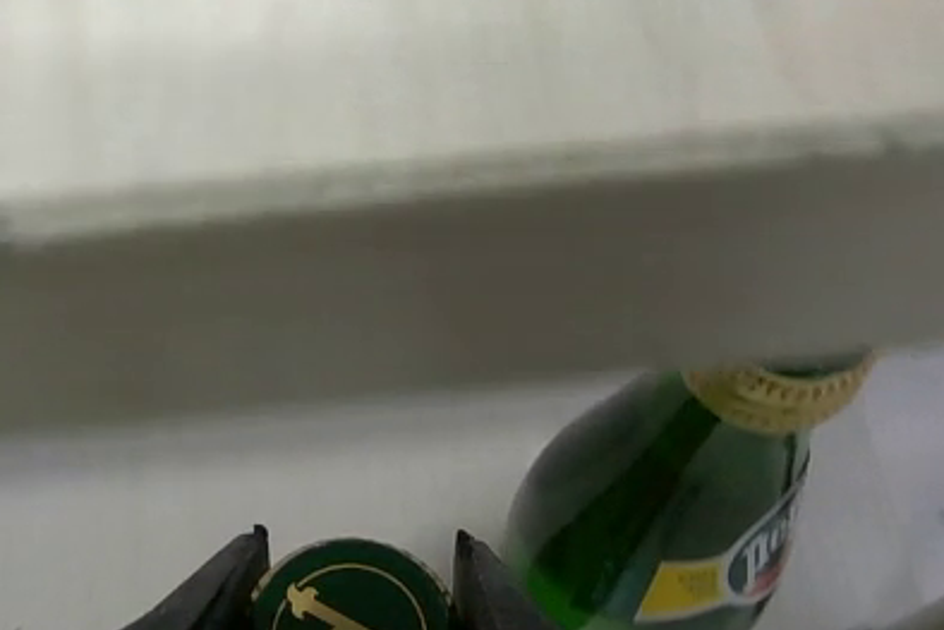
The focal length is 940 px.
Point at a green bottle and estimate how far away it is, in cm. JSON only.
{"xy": [652, 513], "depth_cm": 18.0}
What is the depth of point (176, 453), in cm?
33.1
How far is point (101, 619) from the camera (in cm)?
30.8
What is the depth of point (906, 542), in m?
0.309
